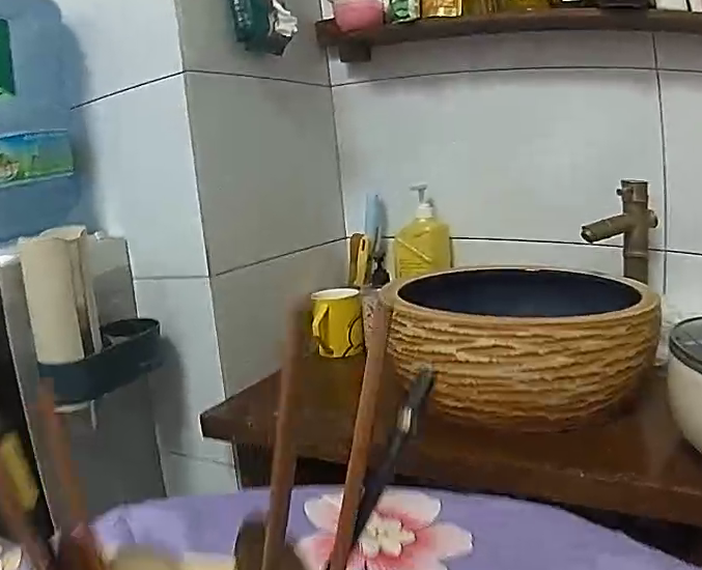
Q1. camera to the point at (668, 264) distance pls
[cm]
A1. about 96.1 centimeters

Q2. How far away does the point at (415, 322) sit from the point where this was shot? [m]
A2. about 0.739 meters

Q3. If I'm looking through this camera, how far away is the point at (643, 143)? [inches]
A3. about 37.3 inches

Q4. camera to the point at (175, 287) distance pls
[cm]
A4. about 91.9 centimeters

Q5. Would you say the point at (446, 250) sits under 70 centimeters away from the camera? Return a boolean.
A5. false

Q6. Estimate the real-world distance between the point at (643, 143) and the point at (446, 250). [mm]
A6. about 395 millimeters

